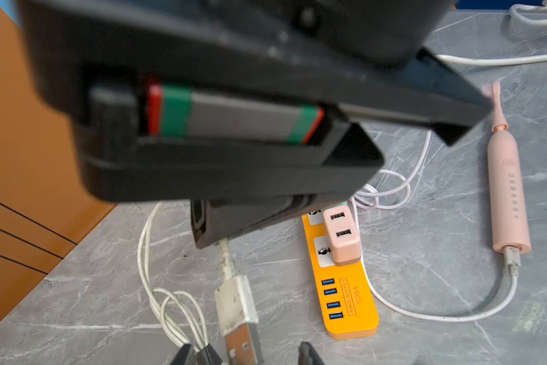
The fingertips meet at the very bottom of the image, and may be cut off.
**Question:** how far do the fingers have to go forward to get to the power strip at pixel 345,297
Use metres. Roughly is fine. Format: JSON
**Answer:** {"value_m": 0.12}

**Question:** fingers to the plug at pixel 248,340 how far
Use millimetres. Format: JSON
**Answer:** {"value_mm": 16}

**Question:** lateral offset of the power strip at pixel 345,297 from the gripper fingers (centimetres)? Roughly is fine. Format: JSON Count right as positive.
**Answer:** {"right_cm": 10}

